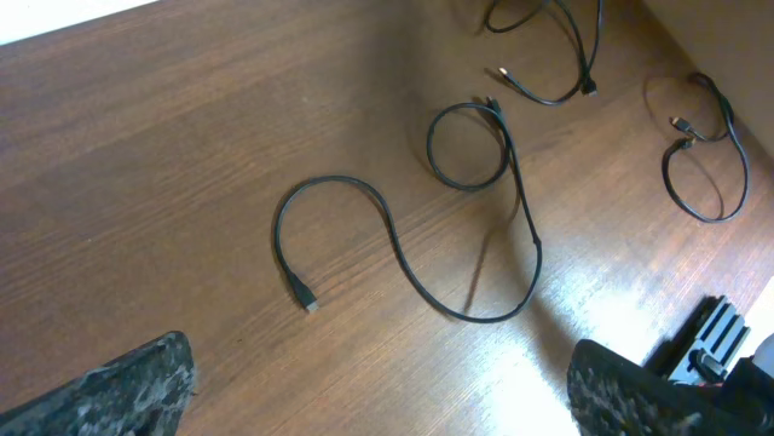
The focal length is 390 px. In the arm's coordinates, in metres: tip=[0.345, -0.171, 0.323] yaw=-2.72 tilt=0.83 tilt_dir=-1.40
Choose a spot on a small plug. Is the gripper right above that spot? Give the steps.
Small plug: at (305, 297)
Going straight down, the gripper lands at: (301, 357)
Error right in the image ≈ 0.000 m
Error up in the image ≈ 0.060 m
Image right, in the arm's axes = (cos(yaw), sin(yaw)) = (cos(-2.72), sin(-2.72)) = (-0.912, -0.409)
Image up, in the arm's axes = (-sin(yaw), cos(yaw)) = (0.409, -0.912)
Move = error right × image right + error up × image up = 0.000 × (-0.912, -0.409) + 0.060 × (0.409, -0.912) = (0.025, -0.055) m
Goal = tip + move = (0.345, -0.171) + (0.025, -0.055) = (0.370, -0.226) m
Distance to move = √(0.025² + (-0.055)²) = 0.060 m
Lined up (within 0.02 m)? 0.060 ≥ 0.02, so no
